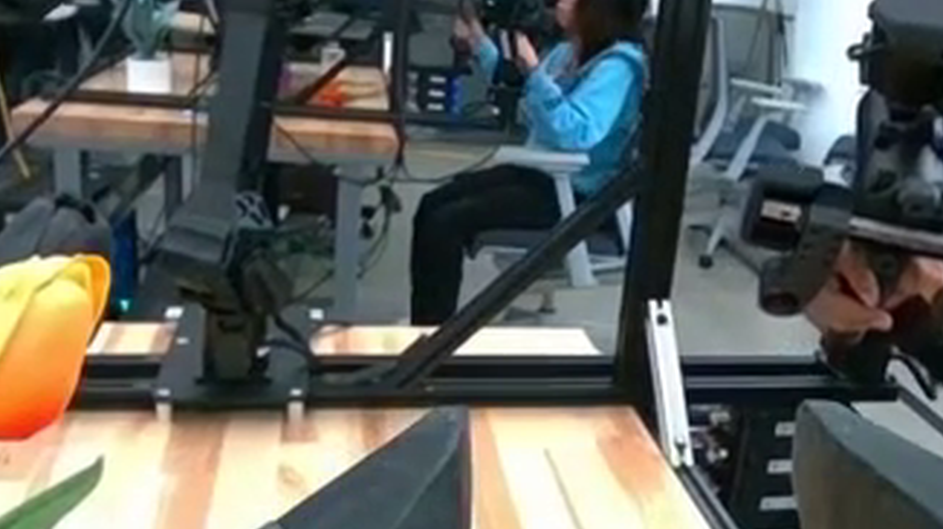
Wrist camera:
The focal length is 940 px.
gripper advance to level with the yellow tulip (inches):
3
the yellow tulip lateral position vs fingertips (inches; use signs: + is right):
-5
